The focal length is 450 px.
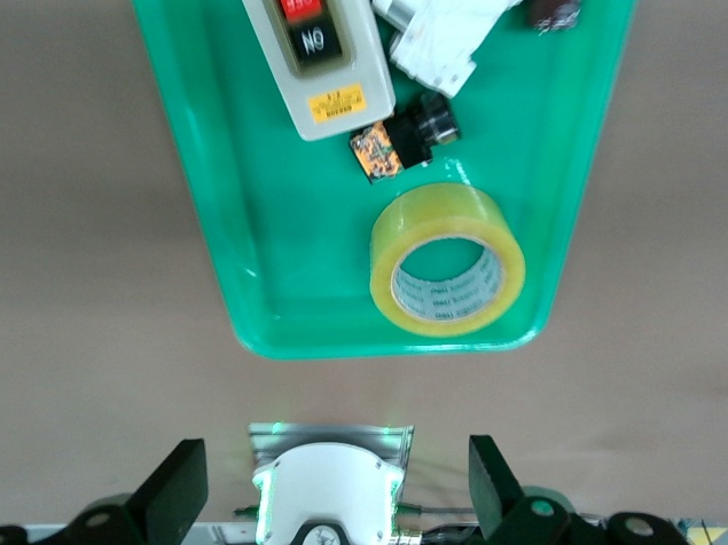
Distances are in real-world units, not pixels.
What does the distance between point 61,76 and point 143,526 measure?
28.6cm

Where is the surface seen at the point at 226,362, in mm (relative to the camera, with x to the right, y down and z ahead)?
(-137, 90, 443)

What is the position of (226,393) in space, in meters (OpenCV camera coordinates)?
(-0.147, 0.130, 0.474)

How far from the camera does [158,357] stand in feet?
1.438

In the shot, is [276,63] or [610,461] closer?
[276,63]

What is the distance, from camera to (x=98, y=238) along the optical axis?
353 mm

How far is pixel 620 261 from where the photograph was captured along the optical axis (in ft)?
1.216

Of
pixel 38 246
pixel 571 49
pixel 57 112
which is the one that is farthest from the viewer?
pixel 38 246

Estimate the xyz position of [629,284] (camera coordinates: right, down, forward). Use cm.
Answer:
(23.4, 1.1, 38.6)

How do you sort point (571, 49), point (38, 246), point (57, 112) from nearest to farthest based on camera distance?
point (571, 49) < point (57, 112) < point (38, 246)

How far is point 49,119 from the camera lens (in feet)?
0.970

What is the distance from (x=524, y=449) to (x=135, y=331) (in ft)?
1.526

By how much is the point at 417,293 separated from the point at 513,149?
0.429ft

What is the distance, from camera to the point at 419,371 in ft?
1.493

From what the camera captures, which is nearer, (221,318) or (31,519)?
(221,318)

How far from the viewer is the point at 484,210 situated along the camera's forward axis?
1.002 feet

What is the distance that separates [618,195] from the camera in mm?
333

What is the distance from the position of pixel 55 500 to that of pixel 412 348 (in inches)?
23.12

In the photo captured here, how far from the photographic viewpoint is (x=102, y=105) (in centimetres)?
29.0

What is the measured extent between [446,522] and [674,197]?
559mm

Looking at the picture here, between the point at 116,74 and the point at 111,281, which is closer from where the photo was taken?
the point at 116,74

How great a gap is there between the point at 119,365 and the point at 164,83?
1.005ft

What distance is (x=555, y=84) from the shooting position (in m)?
0.281
